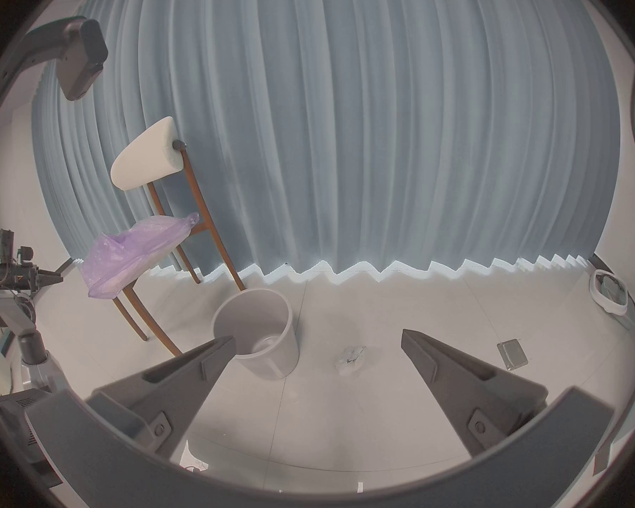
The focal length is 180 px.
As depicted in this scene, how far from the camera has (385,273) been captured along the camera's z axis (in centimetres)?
88.7

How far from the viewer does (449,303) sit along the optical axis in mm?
691

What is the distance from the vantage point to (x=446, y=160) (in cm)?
56.1

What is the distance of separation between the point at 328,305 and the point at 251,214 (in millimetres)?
513

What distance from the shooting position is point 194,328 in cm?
70.1

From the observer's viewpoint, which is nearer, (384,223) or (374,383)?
(374,383)

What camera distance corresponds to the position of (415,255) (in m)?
0.832

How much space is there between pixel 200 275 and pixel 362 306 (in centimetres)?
93.2

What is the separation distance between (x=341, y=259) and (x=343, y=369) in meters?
0.494

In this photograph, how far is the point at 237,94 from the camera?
0.507m

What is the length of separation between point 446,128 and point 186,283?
1472 millimetres

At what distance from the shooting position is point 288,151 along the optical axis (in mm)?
628

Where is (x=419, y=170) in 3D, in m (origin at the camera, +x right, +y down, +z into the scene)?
(0.387, -0.317, 0.604)

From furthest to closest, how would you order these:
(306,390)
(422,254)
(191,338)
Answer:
(422,254)
(191,338)
(306,390)

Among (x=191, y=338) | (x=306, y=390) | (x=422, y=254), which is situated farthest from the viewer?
(x=422, y=254)

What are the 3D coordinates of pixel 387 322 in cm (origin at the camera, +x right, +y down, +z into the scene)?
(27.1, 26.6, 66.0)

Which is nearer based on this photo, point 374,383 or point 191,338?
point 374,383

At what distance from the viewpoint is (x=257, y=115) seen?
0.544 meters

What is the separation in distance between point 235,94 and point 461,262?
4.160ft

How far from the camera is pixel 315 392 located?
0.470 meters

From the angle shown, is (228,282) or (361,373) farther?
(228,282)

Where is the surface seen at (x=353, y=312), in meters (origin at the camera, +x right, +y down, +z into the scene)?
(0.144, 0.235, 0.714)

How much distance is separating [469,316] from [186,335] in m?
1.228
